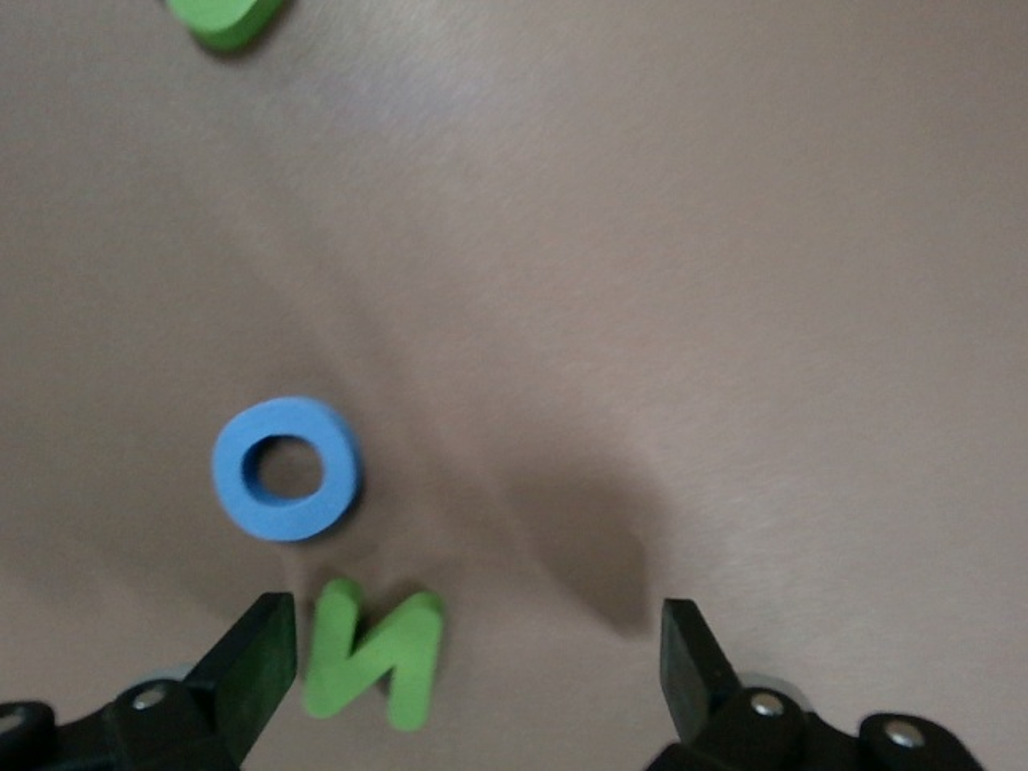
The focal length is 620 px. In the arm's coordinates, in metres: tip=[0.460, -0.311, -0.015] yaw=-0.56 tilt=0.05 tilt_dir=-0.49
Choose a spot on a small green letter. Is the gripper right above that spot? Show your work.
Small green letter: pixel (227, 24)
Going straight down, the gripper lands at: (480, 627)
Offset right in the picture ≈ -0.051 m
Offset up in the picture ≈ 0.145 m
Picture right, in the arm's axes = (cos(yaw), sin(yaw)) = (cos(-0.56), sin(-0.56)) = (0.847, -0.531)
Picture up, in the arm's axes = (-sin(yaw), cos(yaw)) = (0.531, 0.847)
Move = offset right · picture right + offset up · picture up = -0.051 · (0.847, -0.531) + 0.145 · (0.531, 0.847) = (0.034, 0.150) m
Goal = tip + move = (0.460, -0.311) + (0.034, 0.150) = (0.494, -0.161) m
Length of the move = √(0.034² + 0.150²) = 0.154 m
Lined up (within 0.02 m)? 0.154 ≥ 0.02, so no
